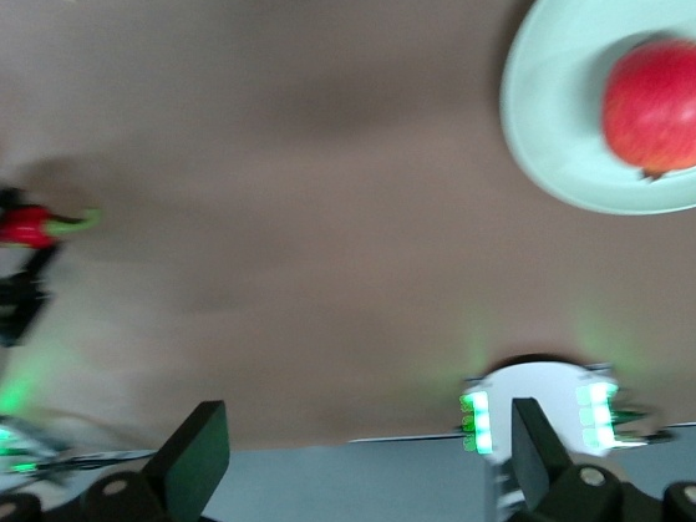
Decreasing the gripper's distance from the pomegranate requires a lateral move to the right.
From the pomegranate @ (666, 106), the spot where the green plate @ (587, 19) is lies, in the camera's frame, 3.2 centimetres to the left, 6.2 centimetres up and 3.1 centimetres forward.
